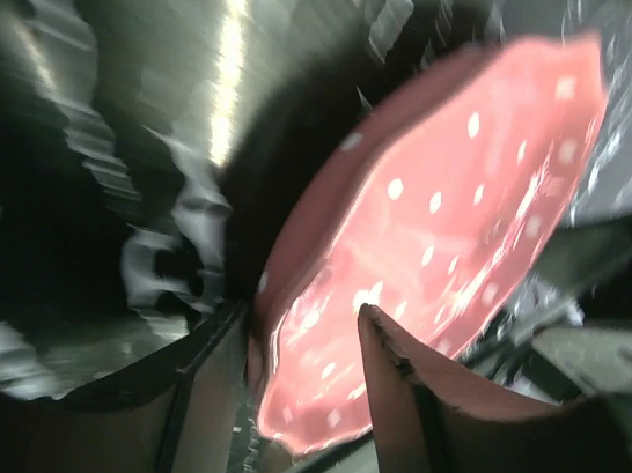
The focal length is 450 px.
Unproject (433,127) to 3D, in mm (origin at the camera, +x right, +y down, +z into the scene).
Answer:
(32, -29, 124)

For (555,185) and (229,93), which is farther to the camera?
(555,185)

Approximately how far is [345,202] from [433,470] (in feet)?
0.232

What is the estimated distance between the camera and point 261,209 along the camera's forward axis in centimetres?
13.1

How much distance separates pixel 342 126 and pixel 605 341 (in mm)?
158

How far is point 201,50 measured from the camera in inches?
3.69

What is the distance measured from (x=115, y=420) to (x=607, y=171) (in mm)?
400

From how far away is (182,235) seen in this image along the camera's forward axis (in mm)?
117

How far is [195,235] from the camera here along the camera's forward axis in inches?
4.71

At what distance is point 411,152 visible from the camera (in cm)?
13.9

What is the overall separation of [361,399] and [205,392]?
0.138m

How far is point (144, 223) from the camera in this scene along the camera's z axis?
10.7 centimetres

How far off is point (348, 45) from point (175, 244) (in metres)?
0.068

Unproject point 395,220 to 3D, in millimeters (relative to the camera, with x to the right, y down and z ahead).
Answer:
(27, -6, 158)

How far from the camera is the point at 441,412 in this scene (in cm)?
6.2

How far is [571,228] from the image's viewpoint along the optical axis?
0.264 metres

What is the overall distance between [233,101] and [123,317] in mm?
64

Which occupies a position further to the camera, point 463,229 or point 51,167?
point 463,229

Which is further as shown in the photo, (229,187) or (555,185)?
(555,185)

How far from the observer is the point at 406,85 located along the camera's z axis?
13.2 centimetres

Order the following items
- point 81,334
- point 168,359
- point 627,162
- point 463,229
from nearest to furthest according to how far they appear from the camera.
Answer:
point 168,359 < point 81,334 < point 463,229 < point 627,162

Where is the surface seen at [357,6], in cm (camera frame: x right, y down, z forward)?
(1.0, -5.7, 11.3)

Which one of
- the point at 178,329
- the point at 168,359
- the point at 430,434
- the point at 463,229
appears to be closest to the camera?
the point at 430,434
